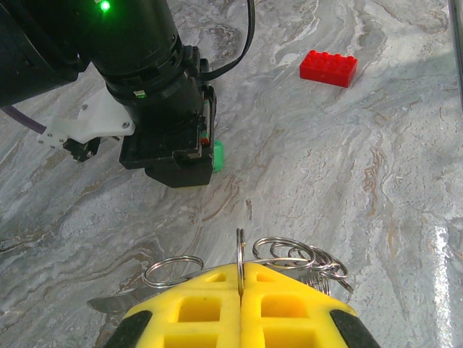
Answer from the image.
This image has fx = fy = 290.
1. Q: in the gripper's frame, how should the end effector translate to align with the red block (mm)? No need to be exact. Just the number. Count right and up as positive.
+116, +39
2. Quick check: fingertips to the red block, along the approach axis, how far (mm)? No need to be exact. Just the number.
300
